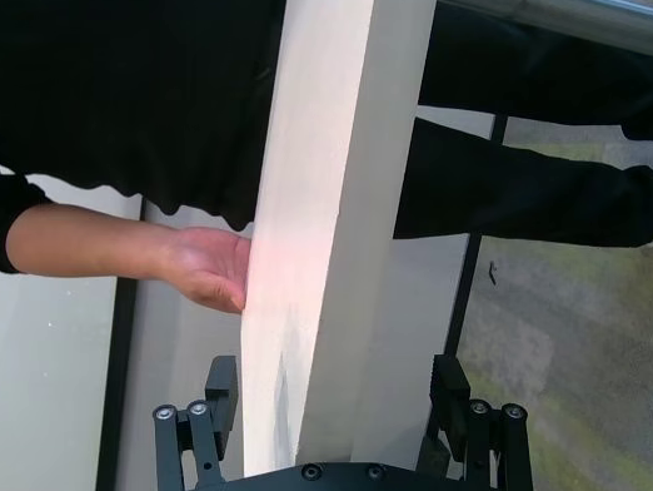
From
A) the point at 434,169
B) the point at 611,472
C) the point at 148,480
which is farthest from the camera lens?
the point at 148,480

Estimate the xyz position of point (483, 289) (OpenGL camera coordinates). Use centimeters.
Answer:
(47.2, -13.4, -150.2)

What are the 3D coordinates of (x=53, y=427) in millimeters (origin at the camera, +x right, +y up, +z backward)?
(-782, -521, -1356)

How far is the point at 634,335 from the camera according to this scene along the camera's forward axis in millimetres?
982

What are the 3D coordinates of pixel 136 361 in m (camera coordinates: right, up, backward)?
(-0.545, -0.333, -1.383)

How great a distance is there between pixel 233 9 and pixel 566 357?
1031 mm

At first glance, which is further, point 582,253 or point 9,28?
point 582,253

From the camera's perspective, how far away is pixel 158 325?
1380mm

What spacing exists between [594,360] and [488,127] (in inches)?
30.04

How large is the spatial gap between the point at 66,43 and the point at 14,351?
43.83 inches

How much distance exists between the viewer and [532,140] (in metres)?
1.37

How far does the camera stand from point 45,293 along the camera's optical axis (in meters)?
1.28

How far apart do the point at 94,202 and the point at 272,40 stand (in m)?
0.90

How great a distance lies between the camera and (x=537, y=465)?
1186 mm

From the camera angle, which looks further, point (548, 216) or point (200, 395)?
point (200, 395)

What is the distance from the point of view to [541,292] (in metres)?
1.26

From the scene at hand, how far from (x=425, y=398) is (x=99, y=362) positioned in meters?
1.03

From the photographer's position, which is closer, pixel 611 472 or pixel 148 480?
pixel 611 472

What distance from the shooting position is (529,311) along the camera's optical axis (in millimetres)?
1289

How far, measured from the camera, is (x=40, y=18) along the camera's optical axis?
1.539 feet

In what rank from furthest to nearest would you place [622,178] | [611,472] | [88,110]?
[611,472], [622,178], [88,110]

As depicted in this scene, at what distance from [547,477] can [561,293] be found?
426mm

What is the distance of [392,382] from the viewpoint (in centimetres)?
160.5
